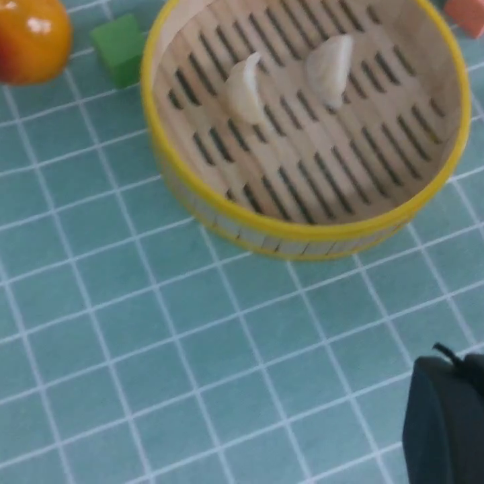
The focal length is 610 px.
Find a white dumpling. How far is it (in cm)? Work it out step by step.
Pixel: (329, 59)
Endpoints: (322, 102), (331, 37)
Apparent span = √((331 - 322)² + (102 - 37)²) = 66 px
True span ≈ 4.9 cm
Depth = focal length · true span / apparent span = 610 · 4.9 / 66 = 45.3 cm
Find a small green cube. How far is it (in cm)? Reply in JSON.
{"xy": [116, 37], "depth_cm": 45.2}
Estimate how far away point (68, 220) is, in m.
0.445
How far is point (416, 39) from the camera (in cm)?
45.6
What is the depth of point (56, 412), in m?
0.405
